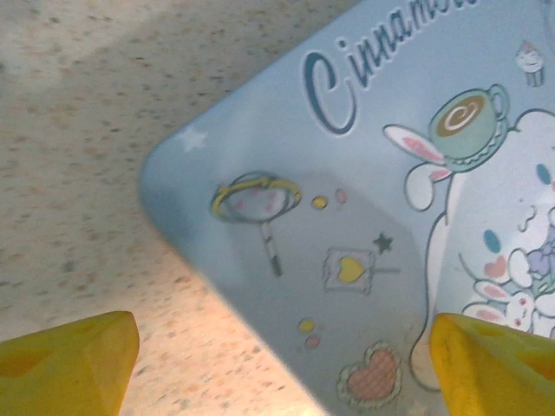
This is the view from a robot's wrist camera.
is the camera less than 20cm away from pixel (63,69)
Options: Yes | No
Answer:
Yes
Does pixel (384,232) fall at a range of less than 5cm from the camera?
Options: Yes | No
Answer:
No
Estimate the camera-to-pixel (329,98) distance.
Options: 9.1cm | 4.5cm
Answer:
9.1cm
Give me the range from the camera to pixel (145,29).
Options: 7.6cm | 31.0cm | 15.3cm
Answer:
15.3cm
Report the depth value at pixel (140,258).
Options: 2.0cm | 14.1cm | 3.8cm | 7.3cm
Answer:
14.1cm
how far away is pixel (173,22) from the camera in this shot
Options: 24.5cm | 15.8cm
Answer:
15.8cm
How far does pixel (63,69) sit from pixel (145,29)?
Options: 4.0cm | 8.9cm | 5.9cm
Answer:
4.0cm
